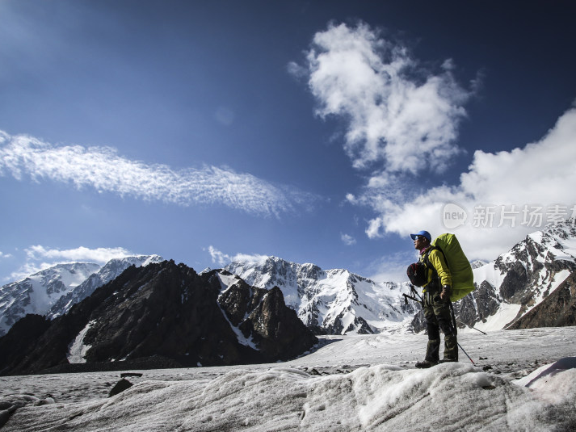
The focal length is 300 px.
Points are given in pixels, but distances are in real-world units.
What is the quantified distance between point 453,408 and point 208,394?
3433 mm

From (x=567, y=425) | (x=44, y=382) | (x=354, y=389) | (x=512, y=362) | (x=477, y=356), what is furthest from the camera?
(x=44, y=382)

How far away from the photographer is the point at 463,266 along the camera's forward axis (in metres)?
5.61

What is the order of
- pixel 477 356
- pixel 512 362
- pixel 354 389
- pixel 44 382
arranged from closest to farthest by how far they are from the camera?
pixel 354 389 < pixel 512 362 < pixel 477 356 < pixel 44 382

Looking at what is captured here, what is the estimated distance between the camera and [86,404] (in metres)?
5.39

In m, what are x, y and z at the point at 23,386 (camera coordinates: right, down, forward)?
(-16.79, 10.90, 19.91)

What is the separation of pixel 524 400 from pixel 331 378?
2375 mm

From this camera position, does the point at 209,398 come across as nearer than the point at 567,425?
No

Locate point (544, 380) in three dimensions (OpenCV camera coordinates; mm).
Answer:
(2462, 1579, 2787)

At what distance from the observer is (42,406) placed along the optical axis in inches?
213

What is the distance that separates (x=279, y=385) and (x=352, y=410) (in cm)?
131

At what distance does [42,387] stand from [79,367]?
172 feet

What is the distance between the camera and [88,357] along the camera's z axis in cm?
7226

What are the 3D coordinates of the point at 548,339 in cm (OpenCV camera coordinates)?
(2896, 1377, 3237)

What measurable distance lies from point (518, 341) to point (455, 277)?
130 feet

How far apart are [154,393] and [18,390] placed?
16807 millimetres

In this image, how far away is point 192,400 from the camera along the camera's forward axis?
4.62 m

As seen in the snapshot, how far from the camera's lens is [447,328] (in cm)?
522

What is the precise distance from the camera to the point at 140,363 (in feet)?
221

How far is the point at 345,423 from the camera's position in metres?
3.24

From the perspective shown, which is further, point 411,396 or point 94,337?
point 94,337

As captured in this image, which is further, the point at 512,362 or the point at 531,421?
the point at 512,362

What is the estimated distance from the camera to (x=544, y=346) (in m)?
23.3
